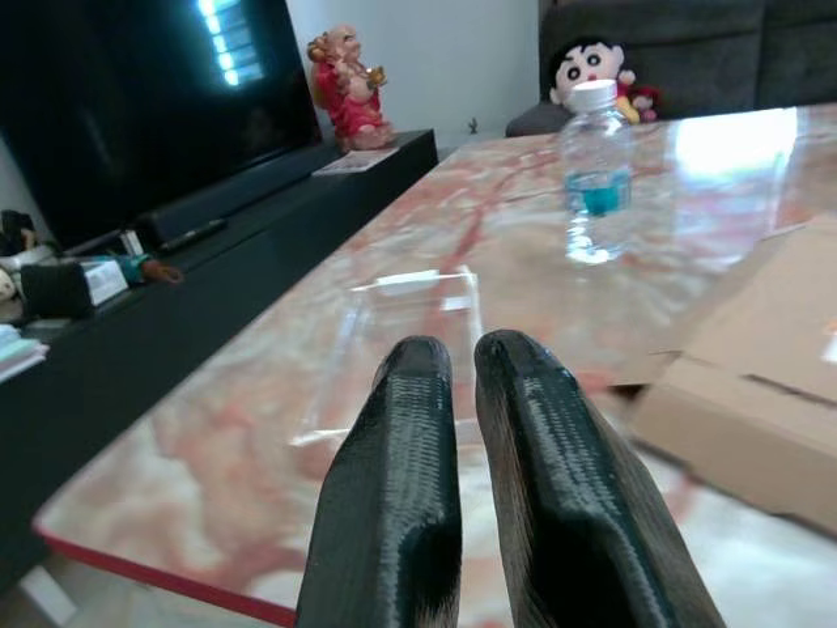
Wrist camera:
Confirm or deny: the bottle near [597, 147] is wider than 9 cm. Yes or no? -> no
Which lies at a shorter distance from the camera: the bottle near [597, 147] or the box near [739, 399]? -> box
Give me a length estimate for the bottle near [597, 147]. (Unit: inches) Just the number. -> 5.3
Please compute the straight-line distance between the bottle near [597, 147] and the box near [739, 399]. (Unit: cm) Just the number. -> 21.6
